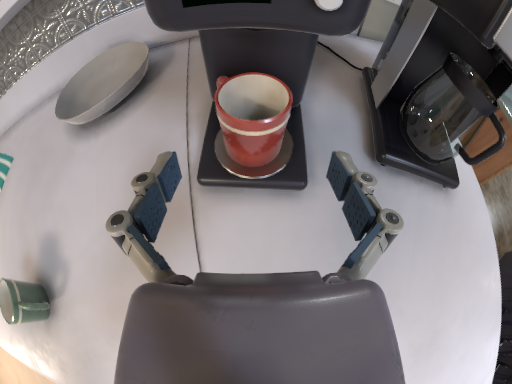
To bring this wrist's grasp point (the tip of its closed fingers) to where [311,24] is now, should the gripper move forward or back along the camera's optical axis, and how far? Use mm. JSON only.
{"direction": "back", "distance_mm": 56}

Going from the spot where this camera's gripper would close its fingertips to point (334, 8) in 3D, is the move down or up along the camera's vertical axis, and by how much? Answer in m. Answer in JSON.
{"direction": "up", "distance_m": 0.068}

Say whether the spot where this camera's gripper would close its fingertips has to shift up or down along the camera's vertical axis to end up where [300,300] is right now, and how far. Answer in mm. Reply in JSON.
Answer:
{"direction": "down", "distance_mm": 48}

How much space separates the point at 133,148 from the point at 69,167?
172mm

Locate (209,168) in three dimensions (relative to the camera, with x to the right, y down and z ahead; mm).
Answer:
(-61, -31, 263)

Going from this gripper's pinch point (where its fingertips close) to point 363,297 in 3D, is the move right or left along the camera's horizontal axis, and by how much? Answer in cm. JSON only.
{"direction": "right", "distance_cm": 3.0}

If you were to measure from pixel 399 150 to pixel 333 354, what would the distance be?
340 mm

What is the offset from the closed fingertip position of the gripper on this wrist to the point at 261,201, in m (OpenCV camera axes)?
(0.008, 0.033, 0.137)

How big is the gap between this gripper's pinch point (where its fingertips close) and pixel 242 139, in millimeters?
74

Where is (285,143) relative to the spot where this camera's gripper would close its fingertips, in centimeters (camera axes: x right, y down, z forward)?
(4.2, -4.7, 13.7)

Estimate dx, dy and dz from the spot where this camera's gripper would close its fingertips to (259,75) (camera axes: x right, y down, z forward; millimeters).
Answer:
(5, -111, 66)

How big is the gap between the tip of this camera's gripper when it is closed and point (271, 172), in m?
0.12

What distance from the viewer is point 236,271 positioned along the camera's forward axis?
0.24 m

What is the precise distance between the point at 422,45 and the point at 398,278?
37.8 centimetres

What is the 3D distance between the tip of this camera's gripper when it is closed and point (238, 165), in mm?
126

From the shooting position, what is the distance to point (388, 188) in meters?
0.29

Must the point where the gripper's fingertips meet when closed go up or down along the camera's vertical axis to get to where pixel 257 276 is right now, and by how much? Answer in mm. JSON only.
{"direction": "down", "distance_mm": 45}

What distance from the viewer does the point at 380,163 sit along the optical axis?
288 millimetres

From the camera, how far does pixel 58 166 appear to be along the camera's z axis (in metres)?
0.29

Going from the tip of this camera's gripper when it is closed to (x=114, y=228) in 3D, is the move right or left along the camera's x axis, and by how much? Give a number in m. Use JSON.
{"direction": "left", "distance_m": 0.064}
